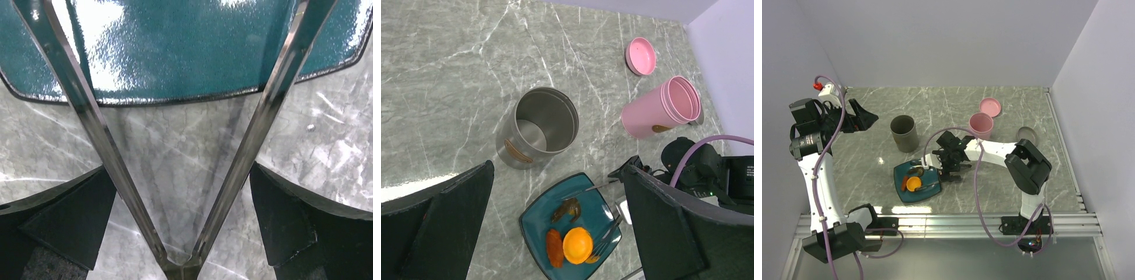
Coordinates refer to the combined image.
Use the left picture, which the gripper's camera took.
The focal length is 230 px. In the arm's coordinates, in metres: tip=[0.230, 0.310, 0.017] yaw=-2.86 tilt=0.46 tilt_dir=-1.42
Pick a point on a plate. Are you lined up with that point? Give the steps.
Plate: pixel (186, 52)
Where the gripper would land: (182, 161)
Error right in the image ≈ 0.004 m
Error up in the image ≈ 0.071 m
Image right, in the arm's axes = (cos(yaw), sin(yaw)) = (cos(-2.86), sin(-2.86)) = (-0.961, -0.278)
Image up, in the arm's axes = (-sin(yaw), cos(yaw)) = (0.278, -0.961)
Move = error right * image right + error up * image up = 0.004 * (-0.961, -0.278) + 0.071 * (0.278, -0.961) = (0.016, -0.069) m
Goal = tip + move = (0.230, 0.310) + (0.016, -0.069) = (0.246, 0.241) m
Length of the move = sqrt(0.016^2 + (-0.069)^2) = 0.071 m
Lined up (within 0.02 m)? 0.071 >= 0.02, so no
